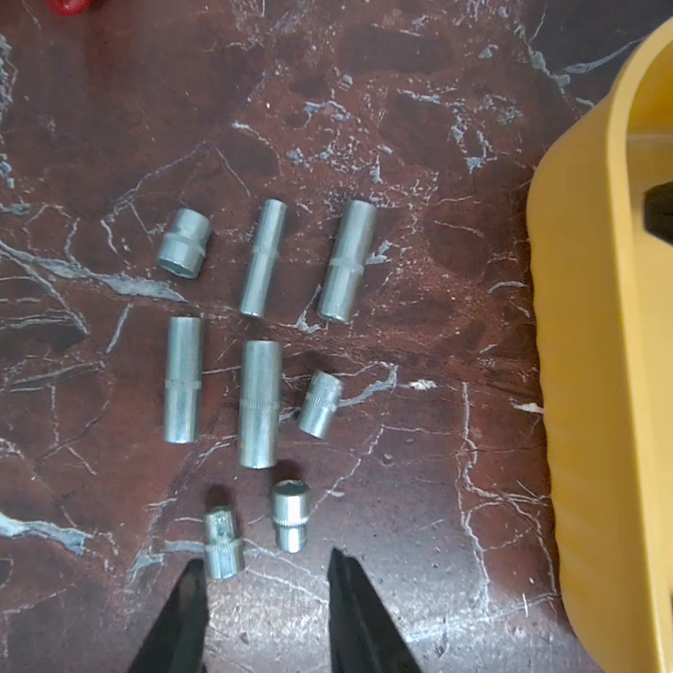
**Moving the short socket at <181, 252> which way, right or left, would make it more off-centre in the picture?**
left

**If I tell you to grab whichever is farther left in the image, which do you take, the small socket at <291, 496> or the short socket at <181, 252>?**
the short socket

